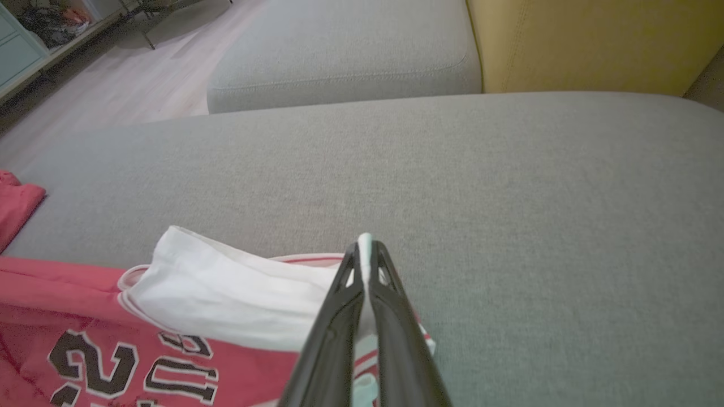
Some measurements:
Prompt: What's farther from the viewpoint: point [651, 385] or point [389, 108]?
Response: point [389, 108]

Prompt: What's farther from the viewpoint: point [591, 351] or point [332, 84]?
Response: point [332, 84]

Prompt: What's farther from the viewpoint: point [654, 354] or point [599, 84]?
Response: point [599, 84]

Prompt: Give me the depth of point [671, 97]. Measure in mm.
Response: approximately 338 mm

